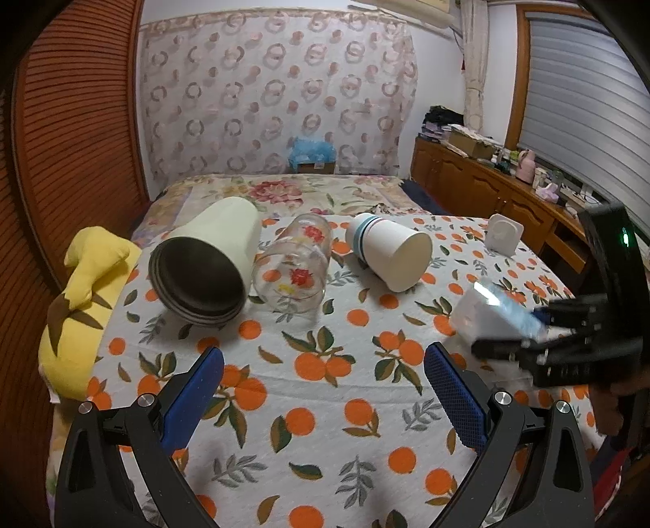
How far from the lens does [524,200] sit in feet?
3.514

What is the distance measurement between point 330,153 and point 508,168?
1.467m

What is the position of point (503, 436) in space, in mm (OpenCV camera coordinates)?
(50, 46, 45)

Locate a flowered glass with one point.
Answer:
(296, 266)

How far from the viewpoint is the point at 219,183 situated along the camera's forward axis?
3.906ft

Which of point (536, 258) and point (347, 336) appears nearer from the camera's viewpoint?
point (347, 336)

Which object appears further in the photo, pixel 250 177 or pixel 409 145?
pixel 409 145

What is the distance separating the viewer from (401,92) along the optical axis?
5.532 feet

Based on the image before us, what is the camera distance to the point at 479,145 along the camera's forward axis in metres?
1.385

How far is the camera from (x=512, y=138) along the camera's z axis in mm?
1352

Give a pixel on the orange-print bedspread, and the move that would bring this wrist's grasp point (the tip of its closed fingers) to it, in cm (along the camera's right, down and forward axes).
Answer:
[325, 426], offset (0.1, 7.1, 2.3)

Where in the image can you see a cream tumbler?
(211, 260)

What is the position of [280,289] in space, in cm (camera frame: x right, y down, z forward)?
(-4.4, 1.4, 25.1)

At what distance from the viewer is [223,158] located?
5.956 feet

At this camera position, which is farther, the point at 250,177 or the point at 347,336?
the point at 250,177

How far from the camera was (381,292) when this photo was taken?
0.265 m

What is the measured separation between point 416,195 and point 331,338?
4.268ft

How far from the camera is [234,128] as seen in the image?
168.2 centimetres

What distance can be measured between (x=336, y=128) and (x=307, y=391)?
216.9 centimetres

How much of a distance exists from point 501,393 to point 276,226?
341 mm

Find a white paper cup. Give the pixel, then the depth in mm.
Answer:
[389,252], 232 mm
